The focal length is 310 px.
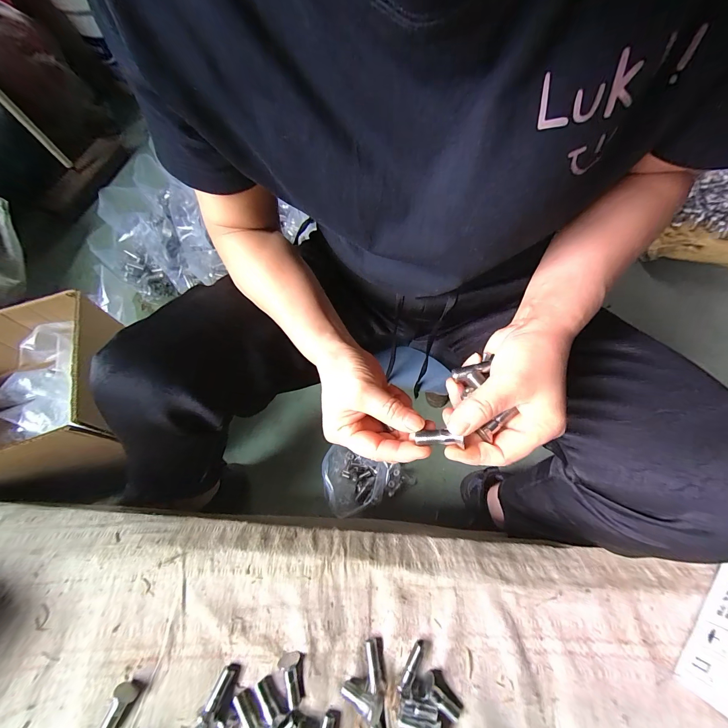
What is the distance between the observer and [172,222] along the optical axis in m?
0.758

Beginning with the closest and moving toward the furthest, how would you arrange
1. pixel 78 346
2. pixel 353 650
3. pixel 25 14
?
1. pixel 353 650
2. pixel 78 346
3. pixel 25 14

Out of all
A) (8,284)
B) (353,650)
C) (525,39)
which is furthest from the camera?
(8,284)

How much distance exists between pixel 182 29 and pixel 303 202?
0.339 feet

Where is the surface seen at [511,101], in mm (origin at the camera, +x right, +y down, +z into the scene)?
(74, -132, 157)

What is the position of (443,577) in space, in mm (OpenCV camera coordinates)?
(77, 208, 304)

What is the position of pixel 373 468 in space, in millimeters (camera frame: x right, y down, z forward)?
(17, 201, 598)

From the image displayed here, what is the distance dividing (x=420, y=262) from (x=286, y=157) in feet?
0.388

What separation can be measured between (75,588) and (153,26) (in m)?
0.472

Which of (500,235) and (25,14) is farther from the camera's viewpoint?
(25,14)

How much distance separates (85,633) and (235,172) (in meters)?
0.458

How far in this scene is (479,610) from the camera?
296 mm

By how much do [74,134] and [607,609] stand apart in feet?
5.301

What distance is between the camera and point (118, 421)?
0.283m

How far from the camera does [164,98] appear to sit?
0.191 metres

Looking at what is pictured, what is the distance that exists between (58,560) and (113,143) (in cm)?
131.0

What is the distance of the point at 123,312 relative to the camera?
71.7 centimetres

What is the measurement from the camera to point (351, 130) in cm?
19.7

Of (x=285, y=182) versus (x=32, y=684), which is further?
(x=32, y=684)

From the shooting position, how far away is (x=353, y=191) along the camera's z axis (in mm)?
217

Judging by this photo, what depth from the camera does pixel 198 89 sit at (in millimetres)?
185

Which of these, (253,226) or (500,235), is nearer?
(500,235)

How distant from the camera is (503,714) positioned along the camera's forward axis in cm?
27.3
